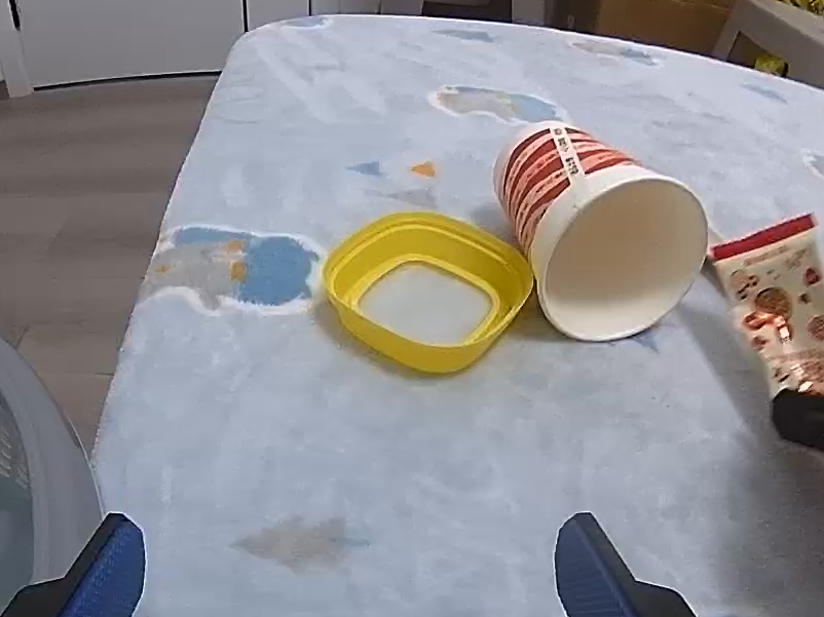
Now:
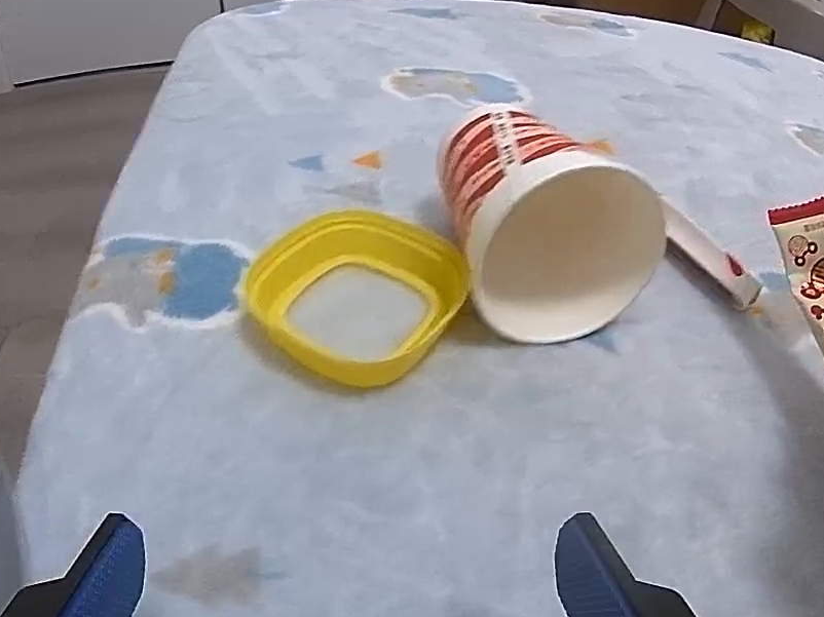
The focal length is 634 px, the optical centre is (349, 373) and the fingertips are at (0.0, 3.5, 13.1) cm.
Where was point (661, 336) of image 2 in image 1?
[696, 340]
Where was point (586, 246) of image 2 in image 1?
[638, 253]
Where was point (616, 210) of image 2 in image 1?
[667, 222]
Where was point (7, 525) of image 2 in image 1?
[89, 489]
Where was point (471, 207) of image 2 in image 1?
[535, 214]
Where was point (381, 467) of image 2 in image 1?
[455, 447]
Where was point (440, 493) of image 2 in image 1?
[509, 471]
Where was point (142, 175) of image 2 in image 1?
[203, 171]
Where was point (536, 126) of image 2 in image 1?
[592, 143]
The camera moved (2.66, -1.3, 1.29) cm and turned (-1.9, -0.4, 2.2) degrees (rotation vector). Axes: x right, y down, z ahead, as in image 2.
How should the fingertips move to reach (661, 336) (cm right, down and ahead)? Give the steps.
In image 1: (696, 340)
Lens distortion: too large to triangulate
Estimated depth ≈ 22.4 cm
Right of the camera ≈ 12.1 cm
Down from the camera ≈ -1.5 cm
From the fingertips = (right, down, depth) - fingertips = (12.1, -1.5, 22.4) - (0.0, 3.5, 13.1) = (12.1, -5.0, 9.3) cm
Between the fingers? no
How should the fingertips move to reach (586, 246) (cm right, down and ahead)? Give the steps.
In image 1: (638, 253)
Lens distortion: too large to triangulate
Estimated depth ≈ 19.7 cm
Right of the camera ≈ 7.9 cm
Down from the camera ≈ -4.2 cm
From the fingertips = (right, down, depth) - fingertips = (7.9, -4.2, 19.7) - (0.0, 3.5, 13.1) = (7.9, -7.7, 6.6) cm
Between the fingers? no
